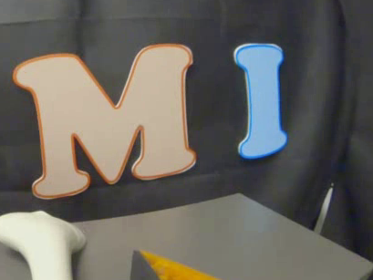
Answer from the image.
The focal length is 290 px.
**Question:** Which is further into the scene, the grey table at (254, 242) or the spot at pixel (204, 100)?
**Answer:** The spot at pixel (204, 100).

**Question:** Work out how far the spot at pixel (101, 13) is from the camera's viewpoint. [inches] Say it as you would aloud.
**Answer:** Nineteen inches.

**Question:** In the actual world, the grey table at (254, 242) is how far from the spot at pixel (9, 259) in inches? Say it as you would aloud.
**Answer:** Thirteen inches.

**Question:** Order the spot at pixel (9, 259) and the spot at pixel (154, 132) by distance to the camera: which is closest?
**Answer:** The spot at pixel (9, 259).

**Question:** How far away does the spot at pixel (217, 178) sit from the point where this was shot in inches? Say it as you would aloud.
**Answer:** Twenty-five inches.

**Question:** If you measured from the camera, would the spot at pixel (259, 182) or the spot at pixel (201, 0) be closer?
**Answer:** The spot at pixel (201, 0).

